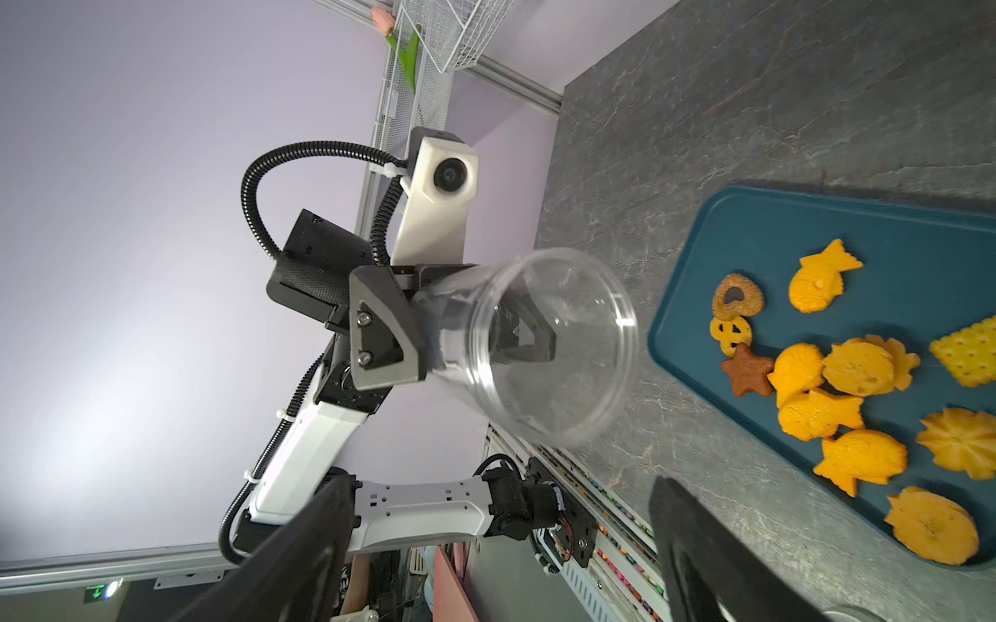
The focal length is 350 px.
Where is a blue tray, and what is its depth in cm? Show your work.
Position in the image: (911, 301)
Edge pixels: (818, 484), (848, 199)
Apparent span = √((848 − 818)² + (484 − 199)²) = 287 px
Real span ≈ 23.9 cm
Distance = focal length × real span ÷ apparent span = 350 × 23.9 ÷ 287 = 29.1 cm
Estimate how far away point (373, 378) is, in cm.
17.9
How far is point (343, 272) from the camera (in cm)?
25.1
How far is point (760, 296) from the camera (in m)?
0.363
